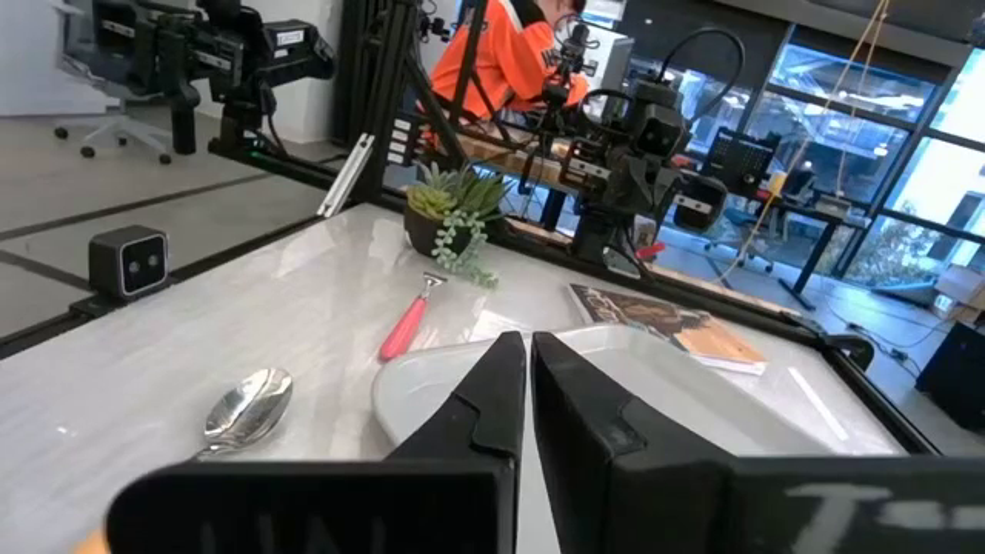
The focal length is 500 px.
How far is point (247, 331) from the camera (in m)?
0.386
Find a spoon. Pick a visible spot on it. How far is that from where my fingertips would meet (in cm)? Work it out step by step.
Where the fingertips would meet: pixel (539, 363), depth ≈ 10.9 cm
Spoon: pixel (248, 413), depth ≈ 29.3 cm
Ahead = object depth − fingertip depth = 29.3 − 10.9 = 18.4 cm
Right of the fingertips ≈ -15.3 cm
Down from the fingertips ≈ 6.1 cm
Distance = √(ahead² + right² + down²) = √(18.4² + (-15.3)² + 6.1²) = 24.7 cm
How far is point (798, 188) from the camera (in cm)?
444.9
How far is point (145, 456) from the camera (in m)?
0.266
